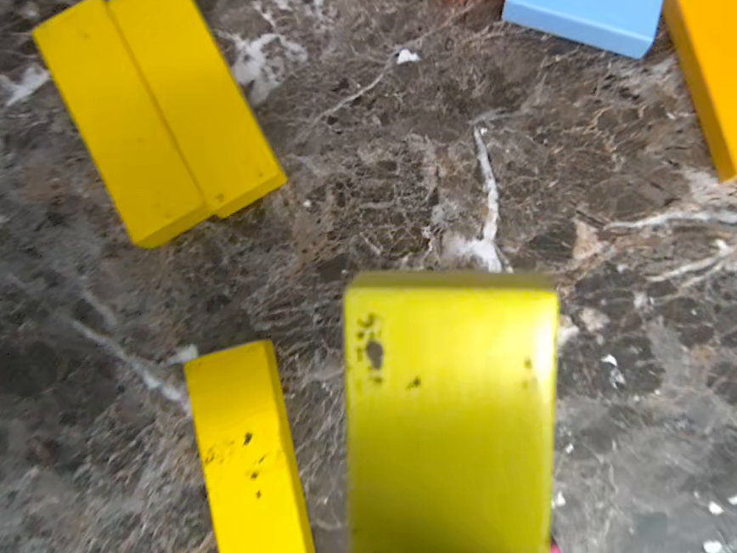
**Question:** What is the true 3D distance from the point at (79,370) to the yellow bar located at (448,418) (cm)?
**Answer:** 20.0 centimetres

**Question:** closest to cam between the point at (422,261) and the yellow bar located at (448,418)?
**Answer:** the yellow bar located at (448,418)

**Question:** What distance separates the point at (432,359) from the camera (cm)?
**Answer:** 7.4 centimetres

**Question:** If I drew a straight line from the point at (432,359) to the point at (422,261), how long would it be (cm)?
**Answer:** 15.2 centimetres

